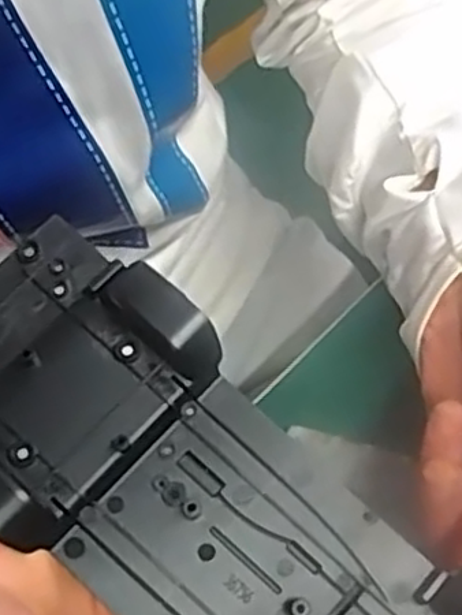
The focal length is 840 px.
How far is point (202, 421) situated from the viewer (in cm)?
23.5

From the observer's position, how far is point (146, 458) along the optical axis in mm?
231

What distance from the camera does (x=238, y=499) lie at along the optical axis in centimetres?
22.8

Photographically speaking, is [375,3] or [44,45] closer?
[44,45]

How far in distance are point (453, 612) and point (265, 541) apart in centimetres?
5.4

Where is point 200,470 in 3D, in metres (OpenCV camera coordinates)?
(-0.009, 0.046, 0.231)

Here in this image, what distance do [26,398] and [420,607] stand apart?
0.12 m

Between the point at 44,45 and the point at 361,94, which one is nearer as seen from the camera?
the point at 44,45

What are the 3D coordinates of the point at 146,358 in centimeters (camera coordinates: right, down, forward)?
(-2.3, 1.5, 23.5)

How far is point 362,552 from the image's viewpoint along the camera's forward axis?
0.731ft

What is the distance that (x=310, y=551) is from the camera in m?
0.22

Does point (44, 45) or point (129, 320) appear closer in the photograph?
point (129, 320)

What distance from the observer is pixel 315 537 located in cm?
22.5

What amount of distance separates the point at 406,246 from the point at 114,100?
0.365 ft

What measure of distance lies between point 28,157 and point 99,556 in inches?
5.40

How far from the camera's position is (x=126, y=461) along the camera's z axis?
229 millimetres

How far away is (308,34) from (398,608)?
0.890 ft

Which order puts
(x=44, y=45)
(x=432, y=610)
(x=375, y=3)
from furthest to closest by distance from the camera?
(x=375, y=3), (x=44, y=45), (x=432, y=610)

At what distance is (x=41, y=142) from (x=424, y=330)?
0.461 ft

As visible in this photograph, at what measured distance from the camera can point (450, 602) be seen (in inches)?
8.52

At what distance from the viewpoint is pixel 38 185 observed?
0.29 metres

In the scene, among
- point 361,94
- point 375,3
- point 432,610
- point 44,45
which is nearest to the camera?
point 432,610

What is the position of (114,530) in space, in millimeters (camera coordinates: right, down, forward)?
(-32, 61, 224)
